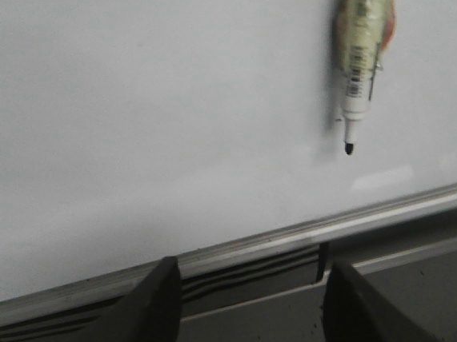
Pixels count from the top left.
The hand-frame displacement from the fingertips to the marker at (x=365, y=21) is 5.0 centimetres right, 7.3 centimetres up and 9.3 centimetres forward.
